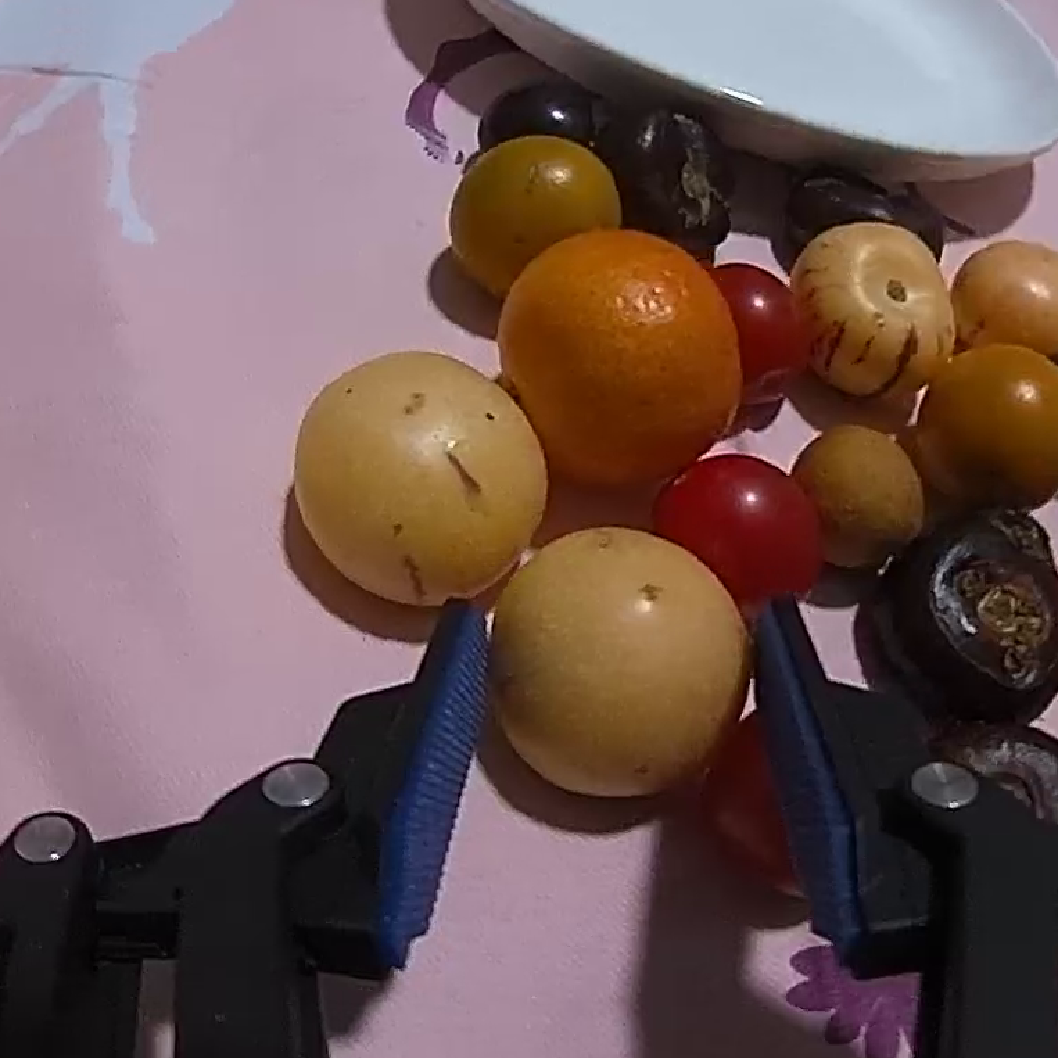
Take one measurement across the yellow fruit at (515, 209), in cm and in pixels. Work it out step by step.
Real size ≈ 3.7 cm
Endpoints: (452, 248), (599, 160)
Size in the image = √((599 - 452)² + (248 - 160)²) = 171 px
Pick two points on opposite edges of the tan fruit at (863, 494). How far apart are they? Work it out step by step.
Real size ≈ 2.7 cm
Endpoints: (837, 425), (887, 557)
Size in the image = √((887 - 837)² + (557 - 425)²) = 141 px
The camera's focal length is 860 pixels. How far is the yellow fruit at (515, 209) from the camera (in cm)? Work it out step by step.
Depth = focal length · real size / size in the image = 860 · 3.7 / 171 = 18.6 cm
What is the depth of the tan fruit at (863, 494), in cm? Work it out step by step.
Depth = focal length · real size / size in the image = 860 · 2.7 / 141 = 16.5 cm
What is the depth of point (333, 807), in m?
0.074
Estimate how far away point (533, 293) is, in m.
0.142
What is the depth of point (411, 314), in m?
0.182
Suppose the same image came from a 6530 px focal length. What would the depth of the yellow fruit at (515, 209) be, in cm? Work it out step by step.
Depth = focal length · real size / size in the image = 6530 · 3.7 / 171 = 141.3 cm
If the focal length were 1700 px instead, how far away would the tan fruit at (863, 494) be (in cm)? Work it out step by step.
Depth = focal length · real size / size in the image = 1700 · 2.7 / 141 = 32.6 cm
